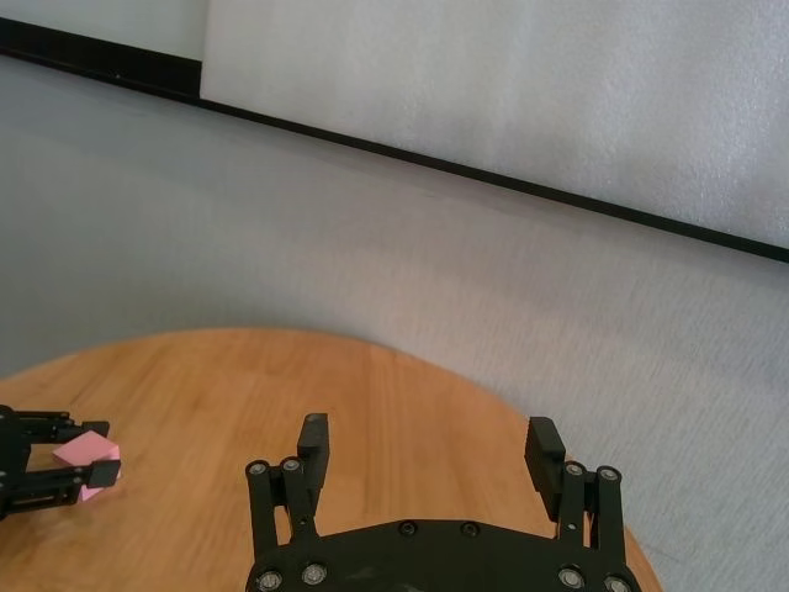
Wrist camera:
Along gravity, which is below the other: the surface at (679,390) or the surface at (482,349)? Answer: the surface at (482,349)
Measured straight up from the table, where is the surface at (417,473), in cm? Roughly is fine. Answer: approximately 0 cm
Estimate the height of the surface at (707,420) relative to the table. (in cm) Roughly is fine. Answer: approximately 6 cm
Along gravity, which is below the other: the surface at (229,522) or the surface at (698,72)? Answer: the surface at (229,522)
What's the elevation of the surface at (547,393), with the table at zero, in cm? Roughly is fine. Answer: approximately 2 cm
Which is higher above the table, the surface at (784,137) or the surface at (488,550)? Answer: the surface at (784,137)
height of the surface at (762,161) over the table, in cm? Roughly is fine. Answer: approximately 31 cm
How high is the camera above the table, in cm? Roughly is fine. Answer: approximately 31 cm
